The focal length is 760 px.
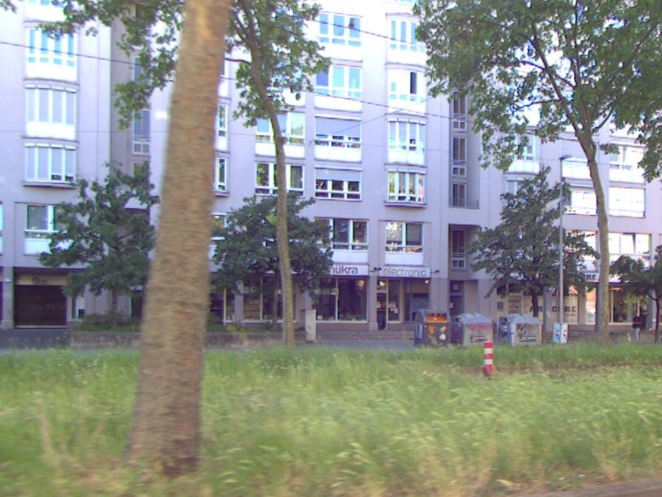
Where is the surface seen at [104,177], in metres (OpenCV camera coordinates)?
(-11.14, -3.31, 39.32)

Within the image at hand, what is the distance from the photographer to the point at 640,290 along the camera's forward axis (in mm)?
41642

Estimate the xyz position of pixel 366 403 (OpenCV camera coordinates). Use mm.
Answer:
(374, 1549, 7823)

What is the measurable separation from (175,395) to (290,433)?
1.01m

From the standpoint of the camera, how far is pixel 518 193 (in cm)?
3981

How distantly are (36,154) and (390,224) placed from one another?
18150 mm

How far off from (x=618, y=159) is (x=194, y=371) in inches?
1783

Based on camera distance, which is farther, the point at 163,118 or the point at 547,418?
the point at 547,418

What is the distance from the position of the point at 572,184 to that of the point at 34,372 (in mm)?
37904

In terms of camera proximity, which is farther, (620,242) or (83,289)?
(620,242)

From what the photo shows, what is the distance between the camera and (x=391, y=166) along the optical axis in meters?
42.4

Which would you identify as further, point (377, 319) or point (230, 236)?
point (377, 319)

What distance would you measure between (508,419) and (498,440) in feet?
1.20

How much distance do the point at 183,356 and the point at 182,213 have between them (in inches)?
39.9

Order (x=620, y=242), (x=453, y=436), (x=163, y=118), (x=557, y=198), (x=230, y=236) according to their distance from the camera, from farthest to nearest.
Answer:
(x=620, y=242)
(x=557, y=198)
(x=230, y=236)
(x=453, y=436)
(x=163, y=118)

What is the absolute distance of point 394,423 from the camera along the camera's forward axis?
5618mm

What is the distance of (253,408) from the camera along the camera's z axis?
292 inches

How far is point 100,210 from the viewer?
33480 millimetres

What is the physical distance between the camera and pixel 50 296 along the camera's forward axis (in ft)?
173

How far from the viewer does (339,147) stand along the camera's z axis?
138 ft

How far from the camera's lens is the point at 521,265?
37367 mm

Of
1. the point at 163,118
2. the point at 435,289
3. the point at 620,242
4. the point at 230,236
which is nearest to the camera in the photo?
the point at 163,118

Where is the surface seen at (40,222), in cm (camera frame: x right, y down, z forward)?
(-1401, -113, 3873)
